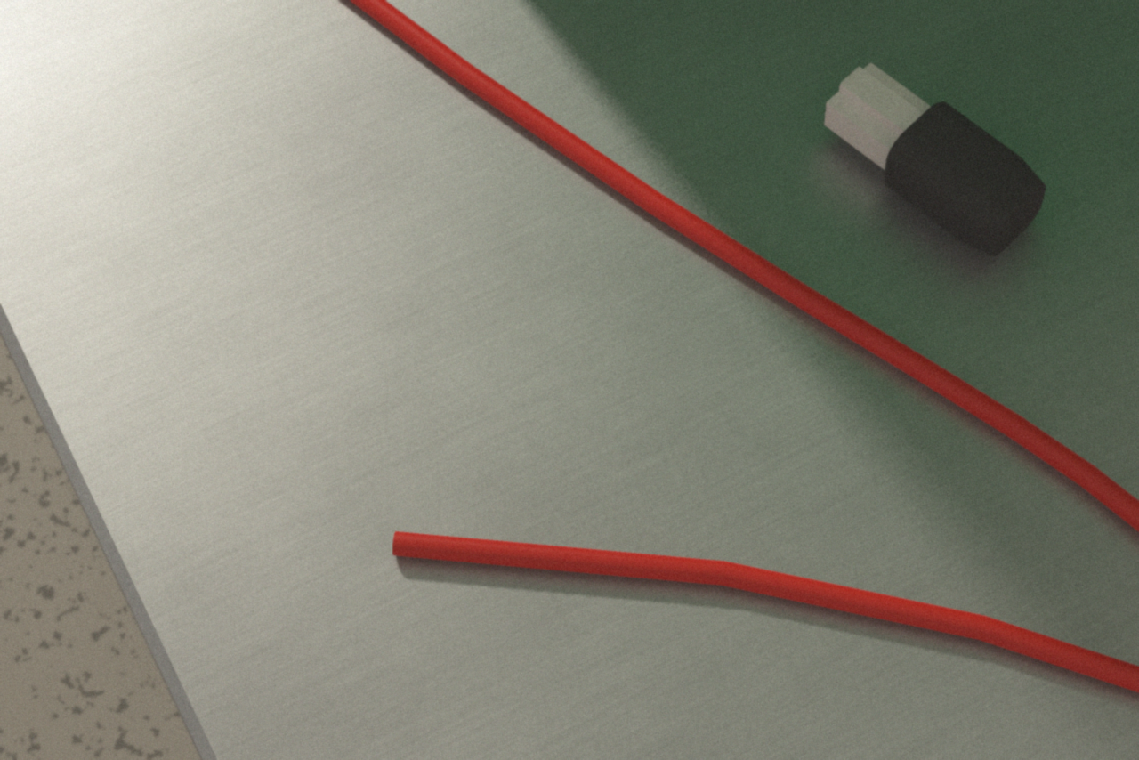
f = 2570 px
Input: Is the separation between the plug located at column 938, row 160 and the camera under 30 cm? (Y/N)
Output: N
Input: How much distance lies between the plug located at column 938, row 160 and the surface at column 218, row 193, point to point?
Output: Between the plug located at column 938, row 160 and the surface at column 218, row 193, the distance is 12.4 cm.
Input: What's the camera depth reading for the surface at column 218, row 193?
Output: The surface at column 218, row 193 appears at a camera distance of 44.8 cm.
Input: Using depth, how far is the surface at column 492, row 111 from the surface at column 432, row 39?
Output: The surface at column 492, row 111 and the surface at column 432, row 39 are 1.7 cm apart.
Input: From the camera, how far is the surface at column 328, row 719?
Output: The range from the camera to the surface at column 328, row 719 is 40.0 cm.
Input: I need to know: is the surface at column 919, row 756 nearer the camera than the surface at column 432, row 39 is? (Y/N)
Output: Y
